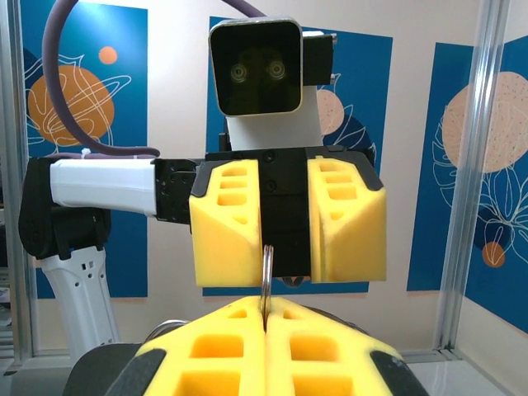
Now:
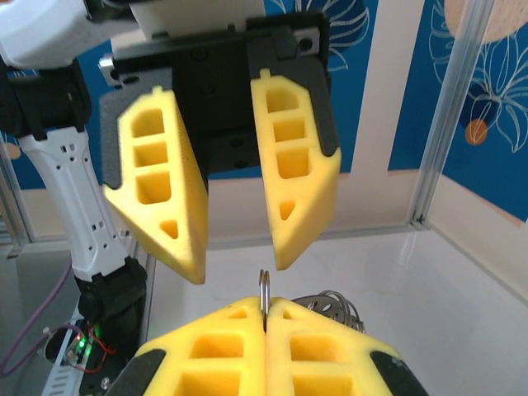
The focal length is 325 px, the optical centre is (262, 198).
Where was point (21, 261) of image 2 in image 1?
[17, 378]
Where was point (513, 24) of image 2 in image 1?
[508, 158]
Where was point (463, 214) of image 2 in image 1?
[496, 344]
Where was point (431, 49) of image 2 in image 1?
[436, 176]
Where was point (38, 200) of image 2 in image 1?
[51, 310]
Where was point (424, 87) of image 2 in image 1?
[434, 210]
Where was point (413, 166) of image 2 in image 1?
[433, 287]
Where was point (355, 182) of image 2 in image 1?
[373, 302]
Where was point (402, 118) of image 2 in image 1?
[416, 238]
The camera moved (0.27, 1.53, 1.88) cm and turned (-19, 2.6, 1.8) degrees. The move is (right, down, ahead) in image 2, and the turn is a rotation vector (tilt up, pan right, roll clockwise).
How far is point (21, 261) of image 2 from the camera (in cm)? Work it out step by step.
In image 1: (17, 378)
Lens distortion: small
Without the rotation = (17, 378) rotated by (19, -2.6, -1.8) degrees = (28, 266)
Disparity in x = 28 - 21 = 7 px, too small to triangulate
Depth by eye ~ 67.4 cm
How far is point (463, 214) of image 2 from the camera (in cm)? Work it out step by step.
In image 1: (496, 344)
Lens distortion: small
Without the rotation = (496, 344) rotated by (19, -2.6, -1.8) degrees = (459, 219)
Disparity in y = 219 - 214 = 5 px, too small to triangulate
Depth by eye ~ 80.6 cm
